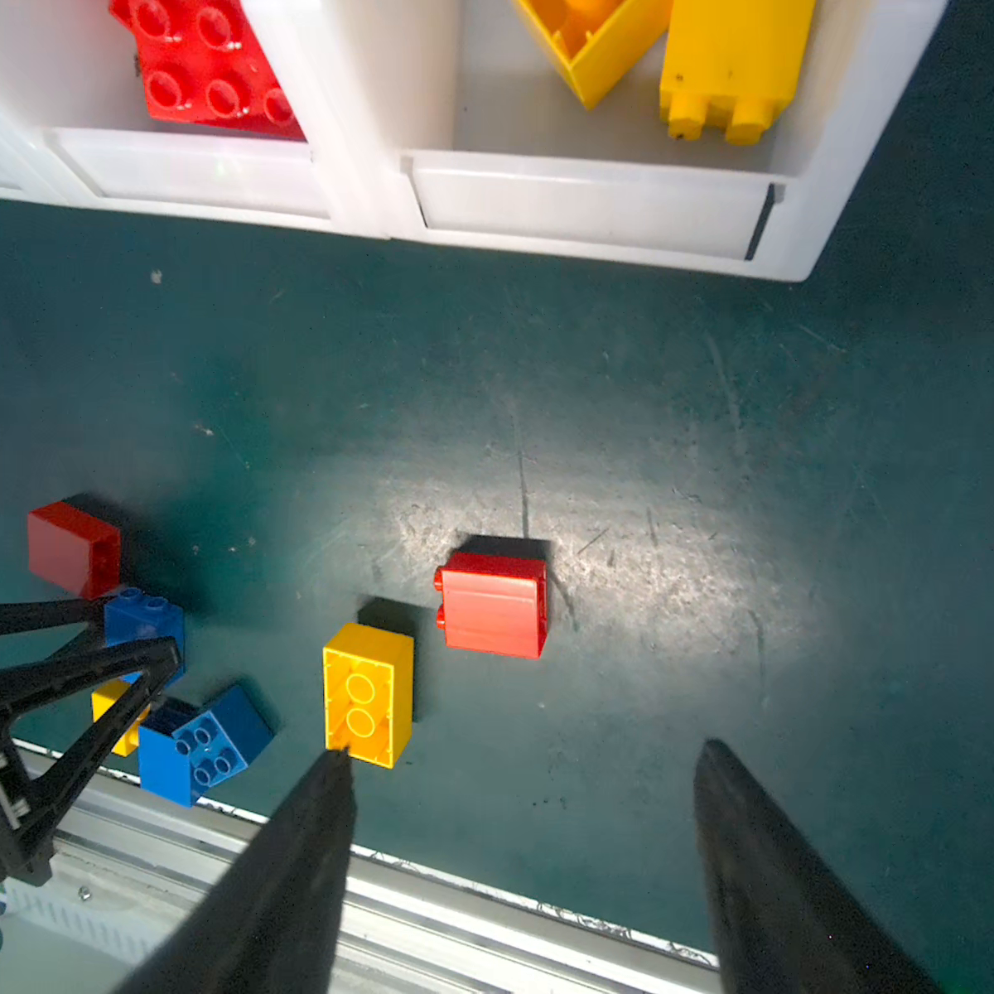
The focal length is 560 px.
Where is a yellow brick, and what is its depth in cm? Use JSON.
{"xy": [367, 653], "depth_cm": 22.5}
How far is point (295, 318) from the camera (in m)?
0.22
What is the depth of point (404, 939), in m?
0.29
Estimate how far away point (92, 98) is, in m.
0.18
